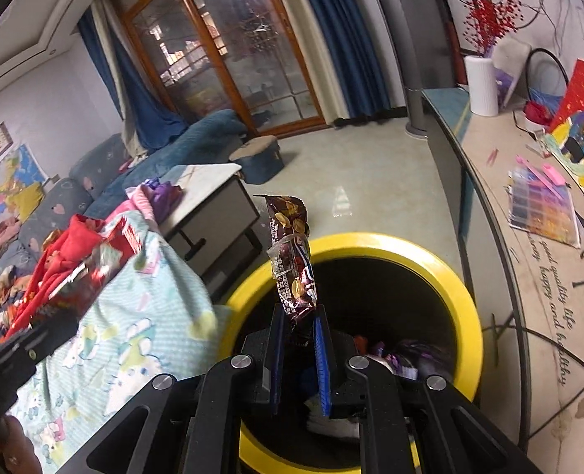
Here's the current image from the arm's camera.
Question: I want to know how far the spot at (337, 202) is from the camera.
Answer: About 123.3 cm

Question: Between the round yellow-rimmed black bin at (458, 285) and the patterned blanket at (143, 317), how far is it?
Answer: About 32.3 cm

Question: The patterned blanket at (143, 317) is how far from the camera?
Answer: About 23.7 cm

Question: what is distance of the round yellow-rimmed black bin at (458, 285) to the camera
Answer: About 19.2 cm

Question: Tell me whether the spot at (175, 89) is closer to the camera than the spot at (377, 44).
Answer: No

